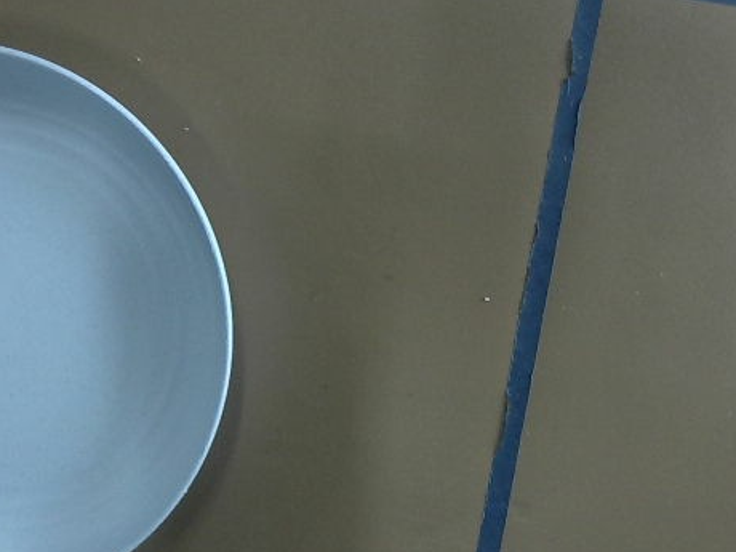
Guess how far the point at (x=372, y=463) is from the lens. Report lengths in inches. 12.7 in
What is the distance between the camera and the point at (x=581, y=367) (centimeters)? 30.9 cm
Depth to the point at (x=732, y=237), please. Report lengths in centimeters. 29.7 cm
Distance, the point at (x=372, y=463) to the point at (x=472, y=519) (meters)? 0.050 m
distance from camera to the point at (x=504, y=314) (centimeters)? 31.0 cm
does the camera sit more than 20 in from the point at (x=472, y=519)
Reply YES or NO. NO
